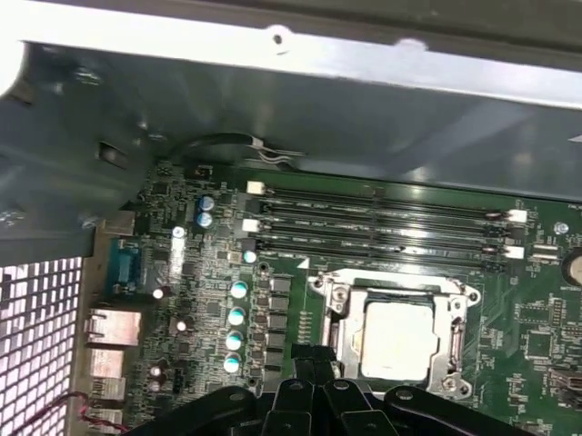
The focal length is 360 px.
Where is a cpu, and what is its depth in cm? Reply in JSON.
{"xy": [400, 338], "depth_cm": 20.6}
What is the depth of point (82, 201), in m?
0.12
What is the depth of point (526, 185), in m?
0.20
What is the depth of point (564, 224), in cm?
22.0
